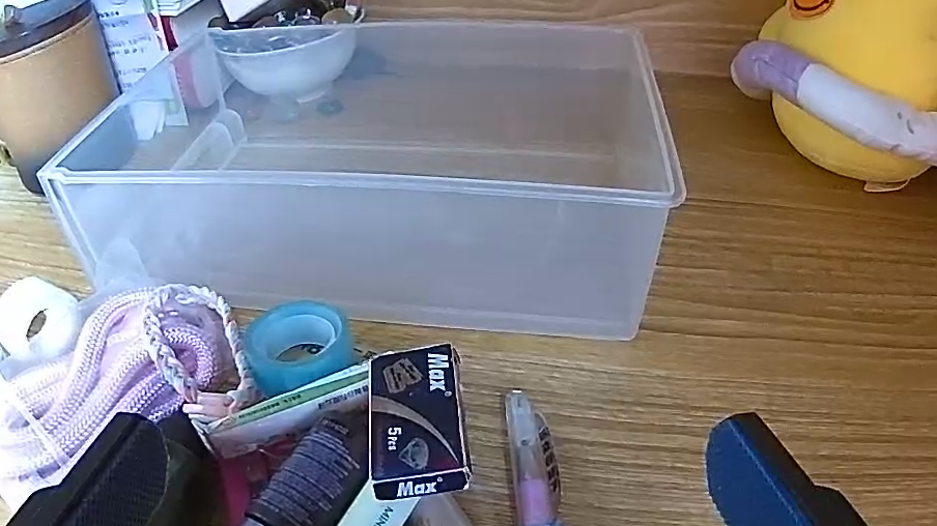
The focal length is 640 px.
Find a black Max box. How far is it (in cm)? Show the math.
Location: (416, 421)
Edges: (370, 427), (463, 416)
Size in pixels = sqrt((463 - 370)^2 + (427 - 416)^2) = 94 px
Actual size: about 2.7 cm
Depth = focal length * actual size / size in pixels = 640 * 2.7 / 94 = 18.4 cm
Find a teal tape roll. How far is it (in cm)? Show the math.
Location: (301, 342)
Edges: (251, 362), (348, 322)
Size in pixels = sqrt((348 - 251)^2 + (362 - 322)^2) = 105 px
Actual size: about 3.8 cm
Depth = focal length * actual size / size in pixels = 640 * 3.8 / 105 = 23.2 cm
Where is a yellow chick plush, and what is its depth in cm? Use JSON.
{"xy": [888, 33], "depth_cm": 23.9}
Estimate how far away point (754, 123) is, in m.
0.38
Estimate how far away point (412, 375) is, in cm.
19.4
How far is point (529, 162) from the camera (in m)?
0.35
